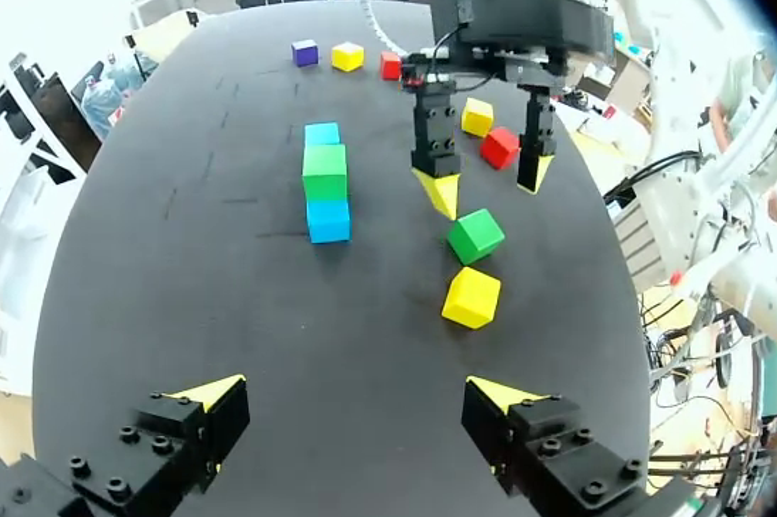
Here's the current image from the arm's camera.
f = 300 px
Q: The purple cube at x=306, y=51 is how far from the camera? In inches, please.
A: 12.7 inches.
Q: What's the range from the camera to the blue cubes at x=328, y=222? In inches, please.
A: 8.4 inches.
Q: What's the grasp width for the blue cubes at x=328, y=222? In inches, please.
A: 1.2 inches.
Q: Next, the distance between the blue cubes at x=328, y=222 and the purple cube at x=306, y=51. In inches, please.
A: 11.5 inches.
